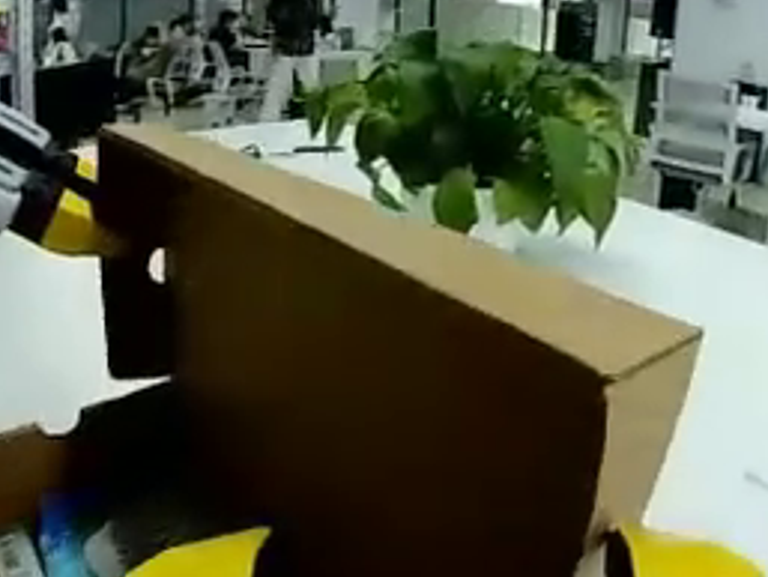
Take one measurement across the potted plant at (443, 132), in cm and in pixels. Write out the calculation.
True size ~ 39.4 cm
Edge pixels: (309, 115), (638, 158)
Apparent size = sqrt((638 - 309)**2 + (158 - 115)**2) = 332 px
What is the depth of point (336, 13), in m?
5.825
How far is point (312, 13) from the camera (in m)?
5.778
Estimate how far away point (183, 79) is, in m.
5.329
